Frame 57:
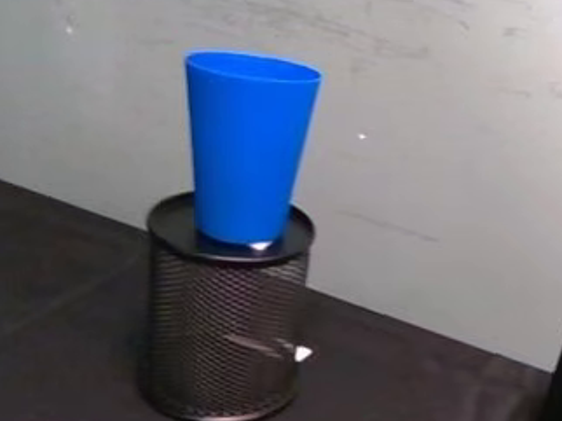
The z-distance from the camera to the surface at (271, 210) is 33.8cm.
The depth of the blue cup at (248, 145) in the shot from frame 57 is 31.7cm.
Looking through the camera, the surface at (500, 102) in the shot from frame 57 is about 66.2cm away.
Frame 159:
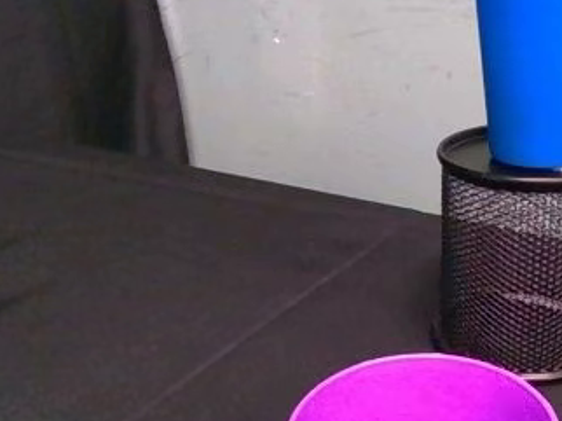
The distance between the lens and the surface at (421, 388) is 16.2cm.
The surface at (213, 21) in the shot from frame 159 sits 97.7cm from the camera.
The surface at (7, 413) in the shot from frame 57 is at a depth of 35.8cm.
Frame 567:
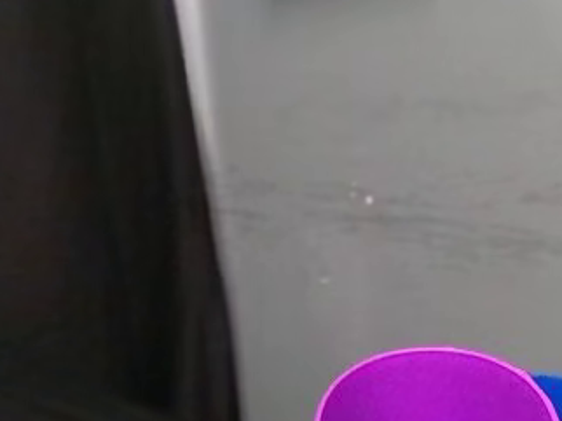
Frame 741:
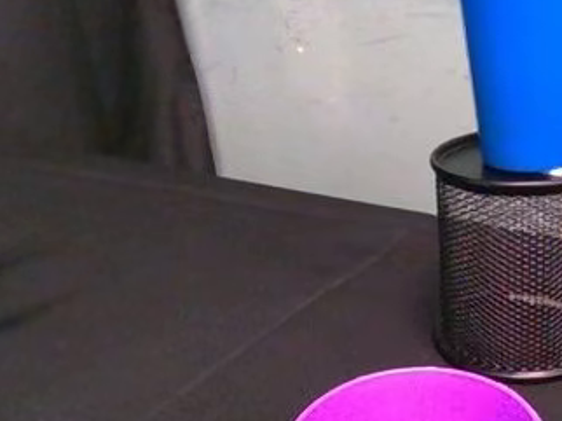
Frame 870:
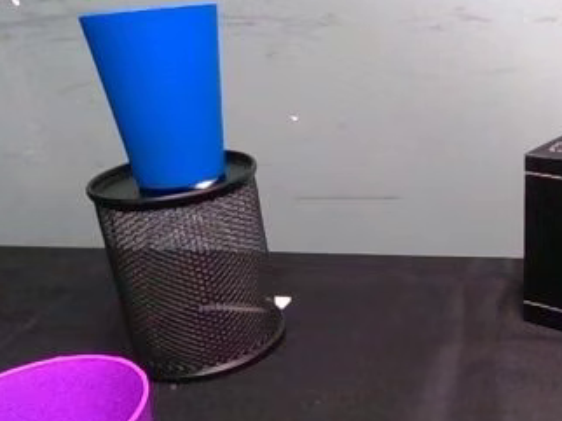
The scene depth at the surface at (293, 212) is 81.1cm.
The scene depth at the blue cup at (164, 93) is 32.7cm.
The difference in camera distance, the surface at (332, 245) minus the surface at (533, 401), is 51.2cm.
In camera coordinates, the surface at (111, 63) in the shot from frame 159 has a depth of 98.1cm.
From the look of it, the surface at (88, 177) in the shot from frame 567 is 92.3cm from the camera.
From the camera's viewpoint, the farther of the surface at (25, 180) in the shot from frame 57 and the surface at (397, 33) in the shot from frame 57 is the surface at (25, 180) in the shot from frame 57.
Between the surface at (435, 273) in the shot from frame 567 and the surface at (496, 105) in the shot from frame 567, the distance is 20.8cm.
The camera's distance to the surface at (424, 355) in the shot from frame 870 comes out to 34.8cm.
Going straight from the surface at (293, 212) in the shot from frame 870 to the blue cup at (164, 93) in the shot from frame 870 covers 49.1cm.
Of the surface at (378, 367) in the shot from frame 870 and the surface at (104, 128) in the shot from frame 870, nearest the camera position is the surface at (378, 367) in the shot from frame 870.
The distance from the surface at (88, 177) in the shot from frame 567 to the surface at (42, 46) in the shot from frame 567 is 16.4cm.
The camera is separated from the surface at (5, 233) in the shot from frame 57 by 53.8cm.
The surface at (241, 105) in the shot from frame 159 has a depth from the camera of 99.7cm.
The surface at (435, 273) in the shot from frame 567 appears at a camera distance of 78.1cm.
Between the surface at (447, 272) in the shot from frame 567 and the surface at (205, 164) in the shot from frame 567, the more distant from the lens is the surface at (205, 164) in the shot from frame 567.
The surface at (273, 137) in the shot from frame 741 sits 102.4cm from the camera.
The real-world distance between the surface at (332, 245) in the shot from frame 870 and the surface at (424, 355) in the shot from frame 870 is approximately 46.2cm.
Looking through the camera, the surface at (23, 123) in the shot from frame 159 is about 91.7cm away.
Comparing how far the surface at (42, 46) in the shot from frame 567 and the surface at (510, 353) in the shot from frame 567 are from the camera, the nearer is the surface at (510, 353) in the shot from frame 567.
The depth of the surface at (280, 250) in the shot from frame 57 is 33.9cm.
